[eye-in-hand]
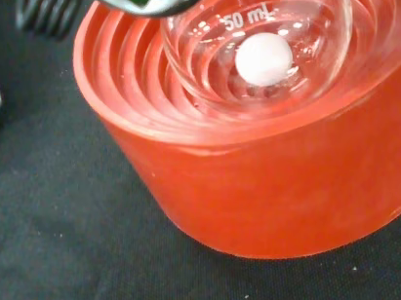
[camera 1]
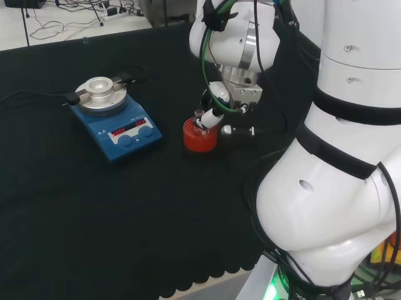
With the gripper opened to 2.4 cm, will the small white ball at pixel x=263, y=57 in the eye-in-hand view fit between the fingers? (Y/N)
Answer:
Y
